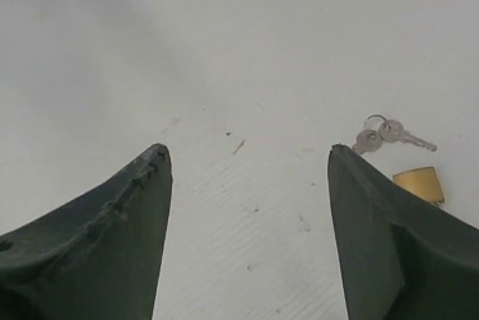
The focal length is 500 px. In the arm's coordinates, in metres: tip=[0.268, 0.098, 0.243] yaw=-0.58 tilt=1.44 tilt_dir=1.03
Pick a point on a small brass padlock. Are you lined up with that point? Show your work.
Small brass padlock: at (419, 181)
Where the gripper would land if lowered vertically: (336, 292)
Gap right in the image ≈ 0.065 m
Gap up in the image ≈ 0.069 m
Image right, in the arm's axes = (cos(yaw), sin(yaw)) = (cos(-0.58), sin(-0.58)) = (0.836, -0.548)
Image up, in the arm's axes = (-sin(yaw), cos(yaw)) = (0.548, 0.836)
Move = gap right × image right + gap up × image up = 0.065 × (0.836, -0.548) + 0.069 × (0.548, 0.836) = (0.092, 0.022) m
Target = tip + move = (0.268, 0.098) + (0.092, 0.022) = (0.360, 0.120) m
Distance to move = √(0.092² + 0.022²) = 0.095 m
Lined up (within 0.02 m)? 0.095 ≥ 0.02, so no
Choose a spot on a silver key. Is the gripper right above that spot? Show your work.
Silver key: at (390, 130)
Where the gripper would land if lowered vertically: (336, 292)
Gap right in the image ≈ 0.050 m
Gap up in the image ≈ 0.117 m
Image right, in the arm's axes = (cos(yaw), sin(yaw)) = (cos(-0.58), sin(-0.58)) = (0.836, -0.548)
Image up, in the arm's axes = (-sin(yaw), cos(yaw)) = (0.548, 0.836)
Move = gap right × image right + gap up × image up = 0.050 × (0.836, -0.548) + 0.117 × (0.548, 0.836) = (0.106, 0.070) m
Target = tip + move = (0.268, 0.098) + (0.106, 0.070) = (0.374, 0.168) m
Distance to move = √(0.106² + 0.070²) = 0.127 m
Lined up (within 0.02 m)? 0.127 ≥ 0.02, so no
